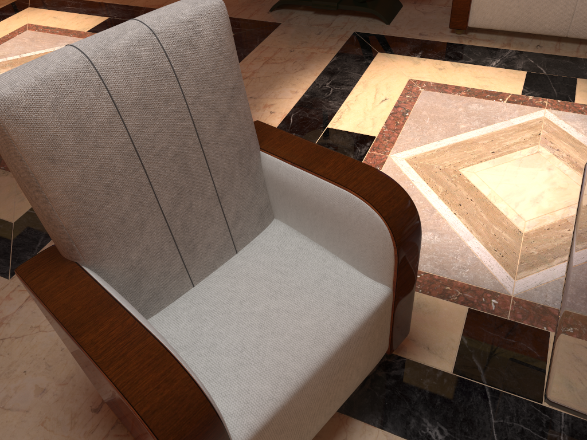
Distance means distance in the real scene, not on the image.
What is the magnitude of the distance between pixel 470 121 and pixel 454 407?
1.40 metres

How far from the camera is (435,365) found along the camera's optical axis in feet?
4.81

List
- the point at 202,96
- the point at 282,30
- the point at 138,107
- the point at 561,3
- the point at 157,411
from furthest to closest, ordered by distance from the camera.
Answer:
the point at 282,30
the point at 561,3
the point at 202,96
the point at 138,107
the point at 157,411

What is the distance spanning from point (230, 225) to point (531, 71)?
2075 mm

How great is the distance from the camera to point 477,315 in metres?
1.58

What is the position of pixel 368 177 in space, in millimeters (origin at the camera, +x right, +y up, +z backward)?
(175, 51, -1190)

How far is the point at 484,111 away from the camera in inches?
94.7

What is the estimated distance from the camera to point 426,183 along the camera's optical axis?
2.06 meters

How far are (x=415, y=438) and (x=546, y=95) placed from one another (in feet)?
6.05

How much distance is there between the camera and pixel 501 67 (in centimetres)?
269

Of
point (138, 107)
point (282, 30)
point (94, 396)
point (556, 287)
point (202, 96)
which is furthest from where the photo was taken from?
point (282, 30)

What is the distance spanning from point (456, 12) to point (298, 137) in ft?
6.61

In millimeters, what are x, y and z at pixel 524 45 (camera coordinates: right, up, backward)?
(1301, 868, -2858)

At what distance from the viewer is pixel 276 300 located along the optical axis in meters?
1.20

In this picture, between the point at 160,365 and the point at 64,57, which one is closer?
the point at 160,365

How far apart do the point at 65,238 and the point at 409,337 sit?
1.02m

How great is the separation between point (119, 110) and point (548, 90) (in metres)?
2.22

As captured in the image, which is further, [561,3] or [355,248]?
[561,3]

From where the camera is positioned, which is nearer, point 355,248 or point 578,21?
point 355,248

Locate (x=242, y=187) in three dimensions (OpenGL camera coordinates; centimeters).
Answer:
(-13, 3, -129)

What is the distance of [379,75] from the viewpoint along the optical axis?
2.74 m

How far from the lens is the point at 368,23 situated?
10.6ft

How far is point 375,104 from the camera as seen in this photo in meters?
2.52
